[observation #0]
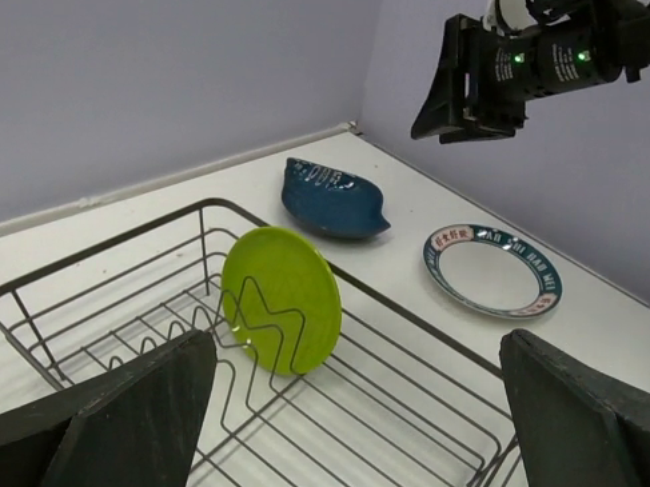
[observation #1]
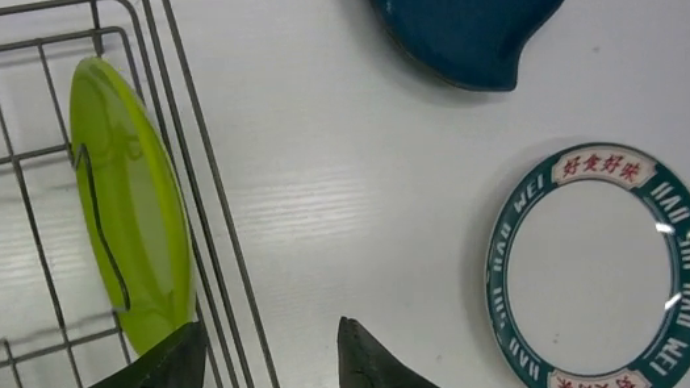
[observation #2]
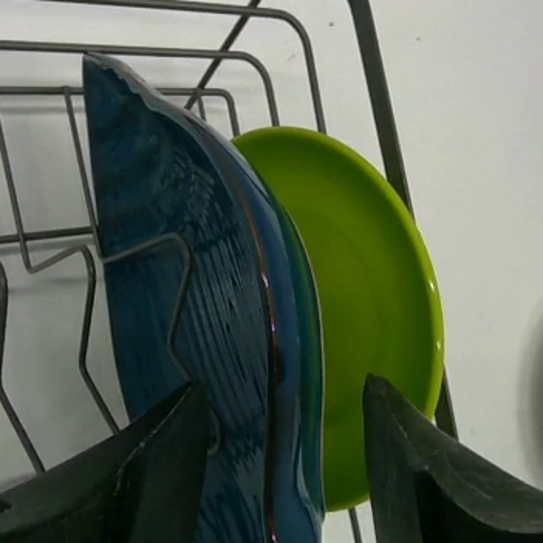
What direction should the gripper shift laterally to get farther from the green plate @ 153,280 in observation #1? right
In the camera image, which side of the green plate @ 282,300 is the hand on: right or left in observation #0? right
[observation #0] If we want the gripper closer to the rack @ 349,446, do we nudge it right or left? left
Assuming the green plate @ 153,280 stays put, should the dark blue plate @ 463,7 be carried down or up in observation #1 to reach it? down
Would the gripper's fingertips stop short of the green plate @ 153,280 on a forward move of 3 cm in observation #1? yes
